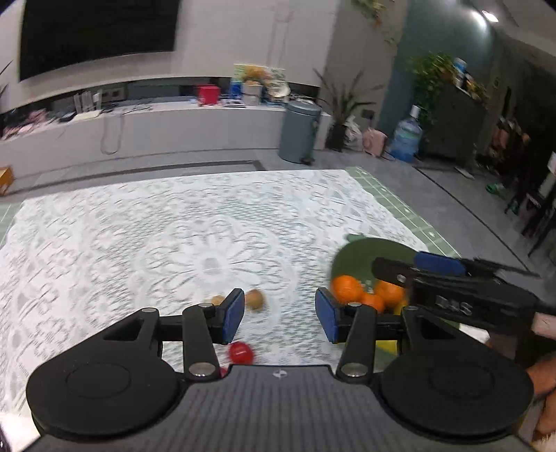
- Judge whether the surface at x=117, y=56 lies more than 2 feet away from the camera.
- Yes
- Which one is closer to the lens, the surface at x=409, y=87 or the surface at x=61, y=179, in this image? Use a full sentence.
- Of the surface at x=409, y=87 and the surface at x=61, y=179, nearest the camera position is the surface at x=61, y=179.
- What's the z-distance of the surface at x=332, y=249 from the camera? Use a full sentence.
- In camera coordinates, the surface at x=332, y=249 has a depth of 1.5 feet.
